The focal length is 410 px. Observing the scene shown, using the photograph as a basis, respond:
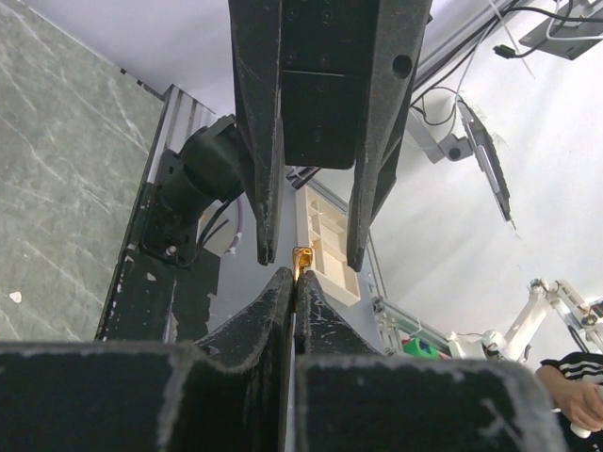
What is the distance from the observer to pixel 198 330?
18.33 inches

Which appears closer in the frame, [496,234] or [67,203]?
[67,203]

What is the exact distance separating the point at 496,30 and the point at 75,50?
676 mm

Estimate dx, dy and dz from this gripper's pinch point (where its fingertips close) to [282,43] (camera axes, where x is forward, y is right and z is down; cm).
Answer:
(2.0, -0.7, -9.4)

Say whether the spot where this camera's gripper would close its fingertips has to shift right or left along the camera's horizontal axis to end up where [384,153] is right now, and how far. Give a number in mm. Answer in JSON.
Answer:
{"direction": "right", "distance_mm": 34}

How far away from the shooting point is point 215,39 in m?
0.690

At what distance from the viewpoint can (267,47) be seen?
6.23 inches

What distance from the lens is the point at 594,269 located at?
5.795 feet

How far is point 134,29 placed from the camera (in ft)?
2.180

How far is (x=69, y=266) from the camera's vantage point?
40.3cm

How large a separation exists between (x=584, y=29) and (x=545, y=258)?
1297mm

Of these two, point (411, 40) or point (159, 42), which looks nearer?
point (411, 40)

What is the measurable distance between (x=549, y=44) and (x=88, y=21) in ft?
2.324

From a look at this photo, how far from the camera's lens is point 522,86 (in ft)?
3.116

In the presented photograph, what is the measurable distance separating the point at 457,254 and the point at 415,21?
148.4cm

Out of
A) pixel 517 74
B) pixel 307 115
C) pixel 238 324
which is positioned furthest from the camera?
pixel 517 74

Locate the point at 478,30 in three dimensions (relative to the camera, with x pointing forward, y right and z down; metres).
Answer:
(0.682, 0.302, -0.334)

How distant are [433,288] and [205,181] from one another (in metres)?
1.395

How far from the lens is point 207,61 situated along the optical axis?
715 millimetres

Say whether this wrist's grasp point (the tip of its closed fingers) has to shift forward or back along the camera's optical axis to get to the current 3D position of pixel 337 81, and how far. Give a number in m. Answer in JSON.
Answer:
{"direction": "forward", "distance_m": 0.038}

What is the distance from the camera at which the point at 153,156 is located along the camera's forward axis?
0.588 metres

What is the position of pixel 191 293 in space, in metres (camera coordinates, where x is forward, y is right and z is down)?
(0.492, -0.131, 0.081)

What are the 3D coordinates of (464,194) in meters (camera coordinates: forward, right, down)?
(1.263, 0.512, -0.099)

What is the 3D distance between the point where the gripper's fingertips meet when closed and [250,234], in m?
0.508

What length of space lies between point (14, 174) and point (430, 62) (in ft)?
2.142

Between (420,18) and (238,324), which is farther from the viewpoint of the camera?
(420,18)

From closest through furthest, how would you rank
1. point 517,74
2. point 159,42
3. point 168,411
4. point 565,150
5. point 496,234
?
point 168,411, point 159,42, point 517,74, point 565,150, point 496,234
